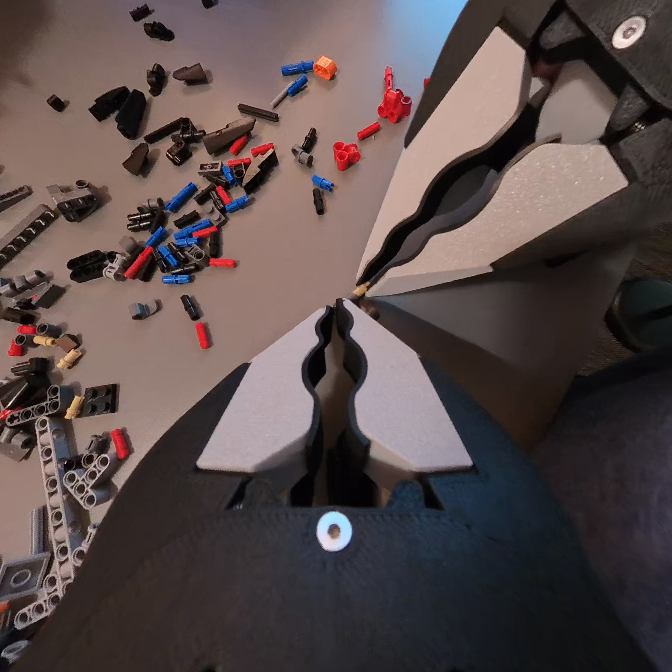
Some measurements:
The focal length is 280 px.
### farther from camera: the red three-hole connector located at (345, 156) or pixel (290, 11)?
pixel (290, 11)

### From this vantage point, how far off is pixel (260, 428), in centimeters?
7.2

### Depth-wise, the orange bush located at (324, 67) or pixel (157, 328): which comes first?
pixel (157, 328)

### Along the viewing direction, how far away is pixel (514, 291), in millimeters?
152

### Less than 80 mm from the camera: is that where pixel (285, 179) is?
Nope.

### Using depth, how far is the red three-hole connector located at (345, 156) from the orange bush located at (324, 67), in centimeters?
7.6

